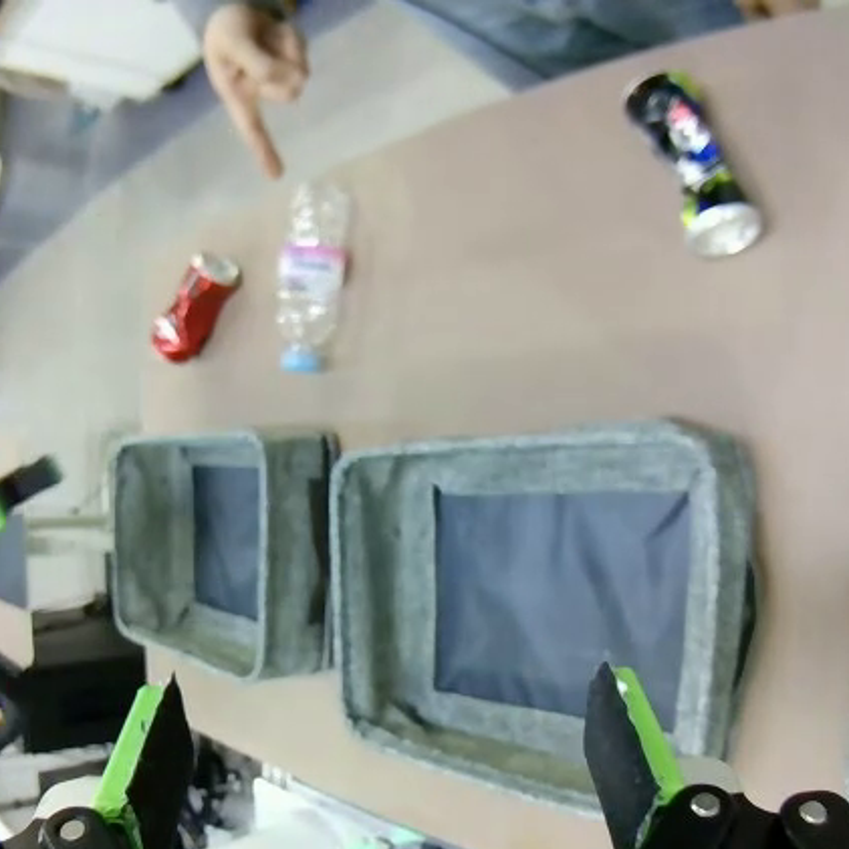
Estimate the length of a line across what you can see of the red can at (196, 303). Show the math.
True span ≈ 12.9 cm
Edge pixels: (165, 357), (224, 258)
Apparent span = sqrt((224 - 165)^2 + (357 - 258)^2) = 115 px
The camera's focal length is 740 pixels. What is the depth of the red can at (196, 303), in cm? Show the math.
Depth = focal length * true span / apparent span = 740 * 12.9 / 115 = 83.0 cm
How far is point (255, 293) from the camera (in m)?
0.756
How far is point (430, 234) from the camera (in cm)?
57.4
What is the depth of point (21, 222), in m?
4.244
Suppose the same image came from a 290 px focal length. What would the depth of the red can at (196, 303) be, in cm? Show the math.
Depth = focal length * true span / apparent span = 290 * 12.9 / 115 = 32.5 cm
